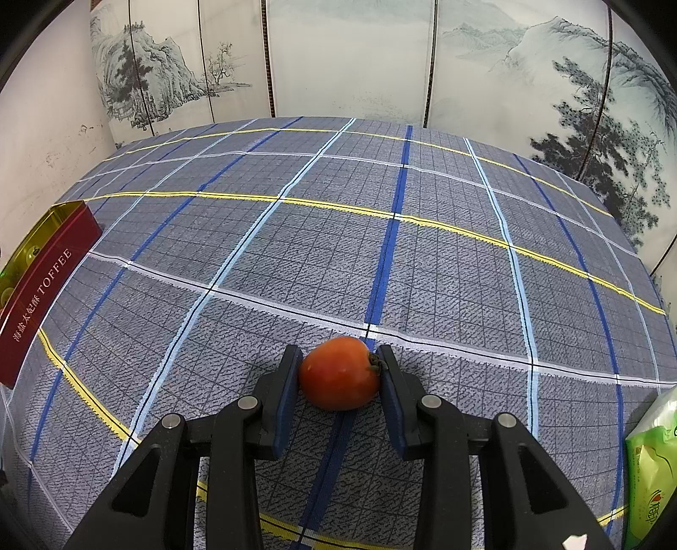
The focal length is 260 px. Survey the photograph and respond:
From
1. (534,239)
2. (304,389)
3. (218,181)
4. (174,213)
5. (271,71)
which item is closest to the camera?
(304,389)

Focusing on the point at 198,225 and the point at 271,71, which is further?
the point at 271,71

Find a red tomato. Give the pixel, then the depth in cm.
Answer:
[339,373], 9.4 cm

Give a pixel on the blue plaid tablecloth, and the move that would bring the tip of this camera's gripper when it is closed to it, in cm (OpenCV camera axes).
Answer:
(381,237), offset (3.2, -7.3, 5.7)

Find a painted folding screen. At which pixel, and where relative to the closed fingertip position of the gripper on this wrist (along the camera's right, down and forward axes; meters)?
(360, 64), offset (0.067, -0.672, 0.406)

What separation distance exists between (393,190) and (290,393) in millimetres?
207

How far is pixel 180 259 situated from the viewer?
177mm

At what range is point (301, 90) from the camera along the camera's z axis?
63.9 cm

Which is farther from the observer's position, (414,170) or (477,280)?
(414,170)

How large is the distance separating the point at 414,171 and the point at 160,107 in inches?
58.06

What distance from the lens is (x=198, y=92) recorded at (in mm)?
832

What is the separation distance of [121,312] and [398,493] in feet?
0.681

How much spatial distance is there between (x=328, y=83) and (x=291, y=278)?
75.1cm

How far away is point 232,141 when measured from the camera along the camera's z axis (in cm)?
35.2

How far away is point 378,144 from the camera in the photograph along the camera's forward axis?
1.032 ft

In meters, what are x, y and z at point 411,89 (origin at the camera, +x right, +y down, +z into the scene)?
(0.214, -0.561, 0.556)

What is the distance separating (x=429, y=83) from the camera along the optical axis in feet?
1.720

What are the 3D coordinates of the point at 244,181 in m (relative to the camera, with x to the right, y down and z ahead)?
(-0.099, -0.114, 0.251)

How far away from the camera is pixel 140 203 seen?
24.6 centimetres

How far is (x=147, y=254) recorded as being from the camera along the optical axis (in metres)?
0.183

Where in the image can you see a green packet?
(652, 474)
